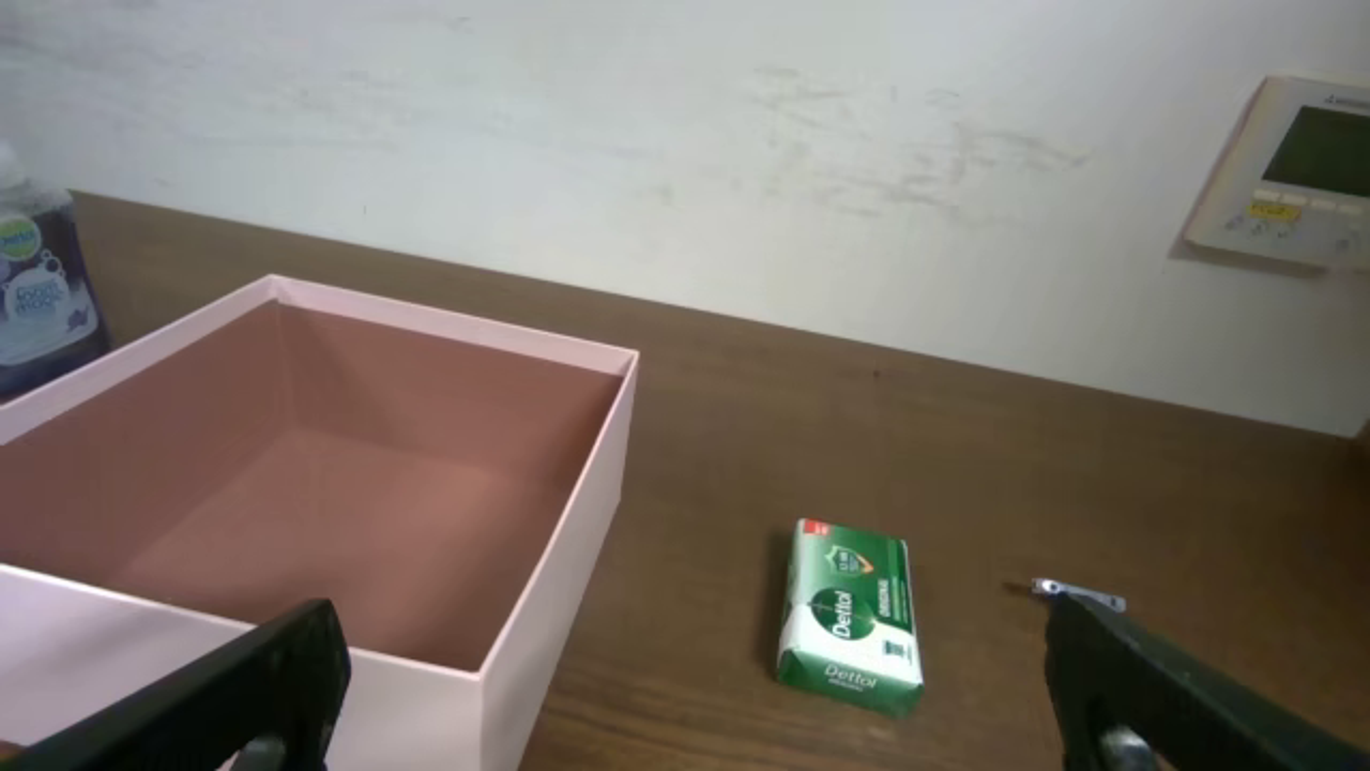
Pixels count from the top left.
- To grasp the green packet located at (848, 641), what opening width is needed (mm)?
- About 56mm across.
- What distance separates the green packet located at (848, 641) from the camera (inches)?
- Roughly 11.3in from the viewpoint.
